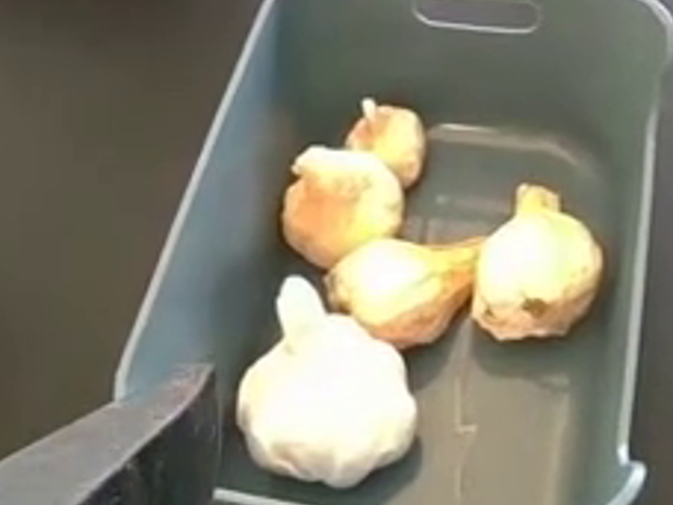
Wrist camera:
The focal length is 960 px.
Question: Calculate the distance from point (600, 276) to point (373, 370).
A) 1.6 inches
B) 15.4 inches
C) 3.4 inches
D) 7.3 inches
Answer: C

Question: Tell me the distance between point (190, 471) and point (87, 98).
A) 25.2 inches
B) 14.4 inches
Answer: B

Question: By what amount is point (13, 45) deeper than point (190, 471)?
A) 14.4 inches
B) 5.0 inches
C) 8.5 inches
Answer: A

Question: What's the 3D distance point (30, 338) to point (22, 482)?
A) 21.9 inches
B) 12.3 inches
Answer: B

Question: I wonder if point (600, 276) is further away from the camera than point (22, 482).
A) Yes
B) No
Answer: A

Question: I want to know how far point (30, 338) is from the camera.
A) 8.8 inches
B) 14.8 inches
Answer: B

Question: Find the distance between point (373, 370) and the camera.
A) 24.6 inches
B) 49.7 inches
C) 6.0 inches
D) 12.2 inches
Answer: D

